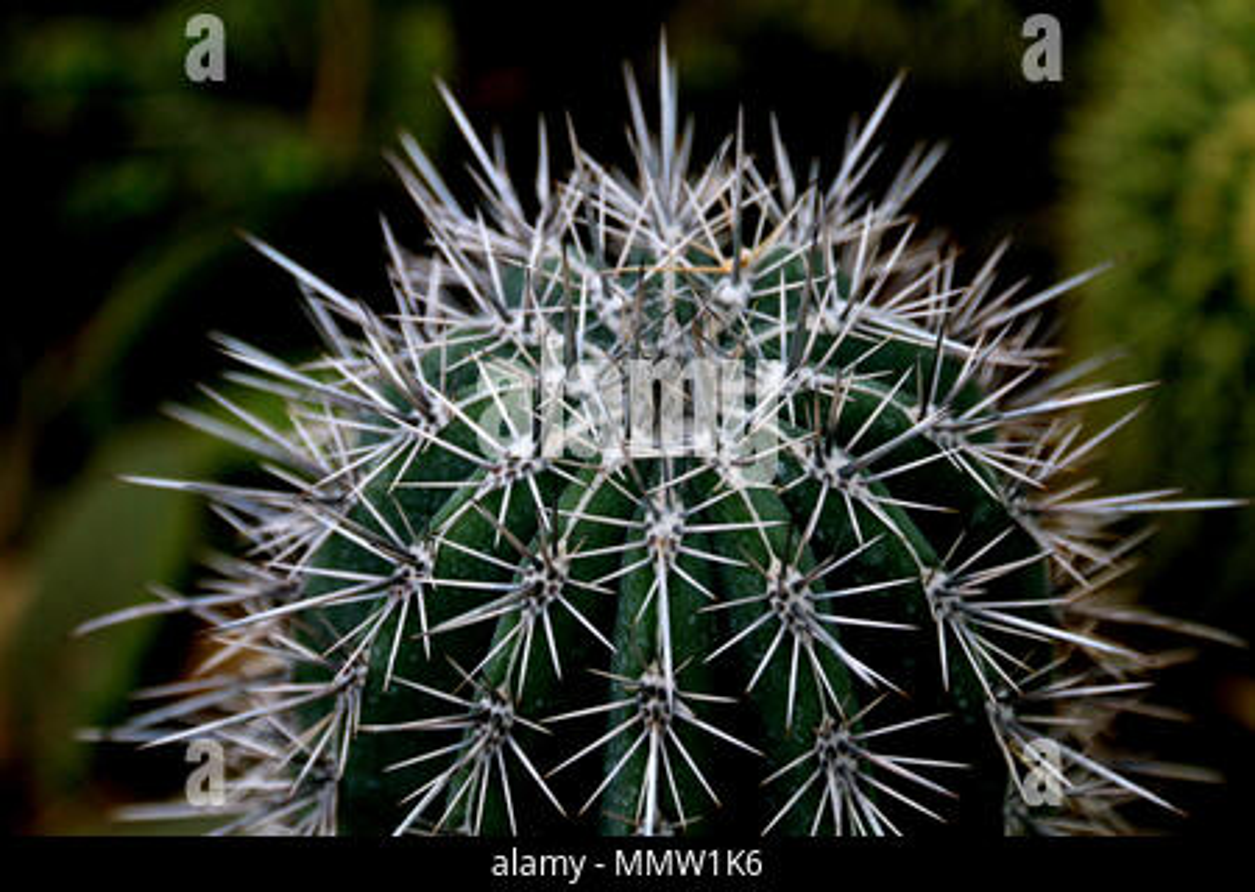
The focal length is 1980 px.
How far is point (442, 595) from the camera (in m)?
0.378
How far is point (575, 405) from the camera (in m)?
0.391
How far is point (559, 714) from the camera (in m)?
0.371
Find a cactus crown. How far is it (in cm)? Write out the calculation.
Position in the image: (667, 522)
Endpoints: (132, 614), (1195, 505)
Size in the image = √((1195 − 132)² + (614 − 505)²) = 1069 px
Actual size ≈ 21.0 cm
Depth = focal length × actual size ÷ size in the image = 1980 × 21.0 ÷ 1069 = 38.9 cm
